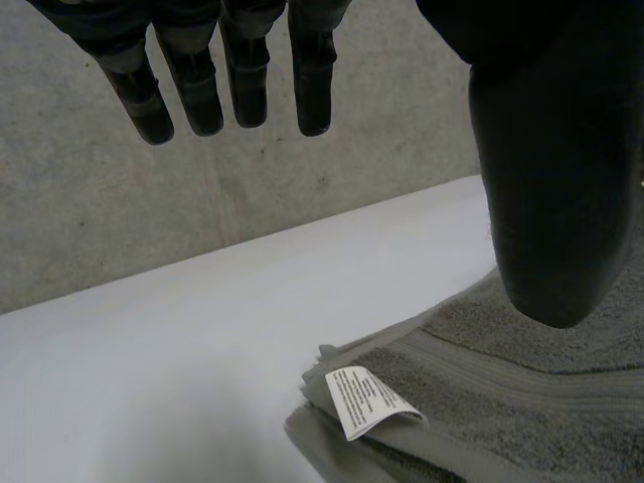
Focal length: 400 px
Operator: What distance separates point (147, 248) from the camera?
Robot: 64.6 centimeters
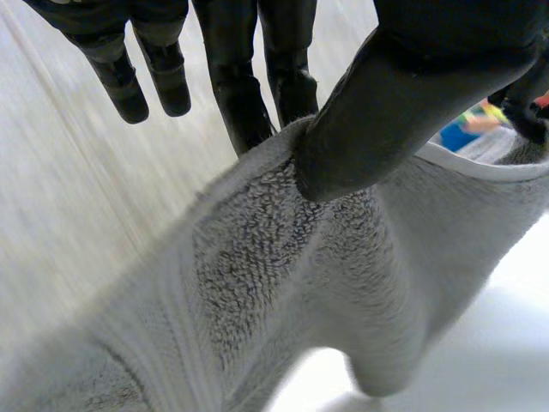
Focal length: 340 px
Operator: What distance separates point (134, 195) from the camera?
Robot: 62.9 centimeters
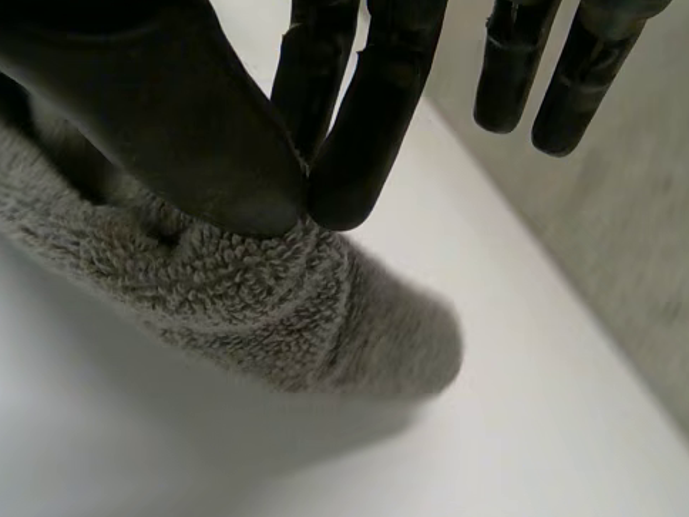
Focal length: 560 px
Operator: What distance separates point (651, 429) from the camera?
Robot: 54.8 centimeters
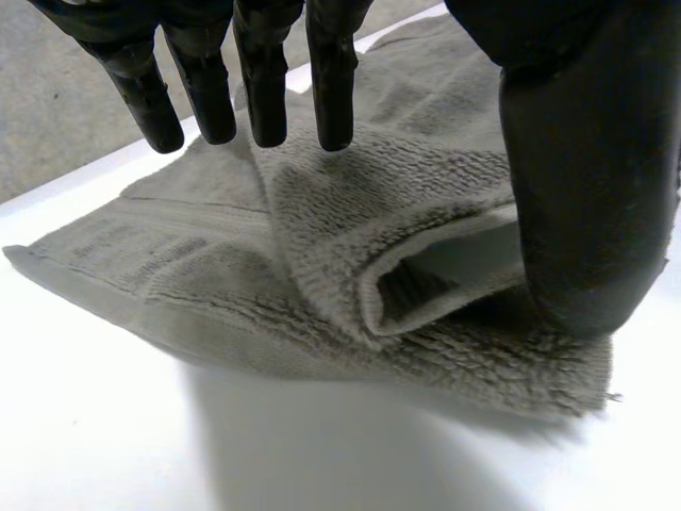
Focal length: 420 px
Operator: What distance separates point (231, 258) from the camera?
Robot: 21.1 centimeters
